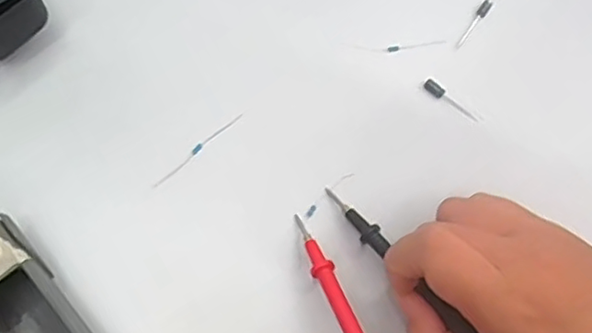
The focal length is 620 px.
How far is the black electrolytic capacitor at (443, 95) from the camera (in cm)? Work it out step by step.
Edge pixels: (427, 78), (476, 121)
Real size ~ 3.4 cm
Size in pixels = sqrt((476 - 427)**2 + (121 - 78)**2) = 65 px
Depth = focal length * real size / size in pixels = 620 * 3.4 / 65 = 32.4 cm
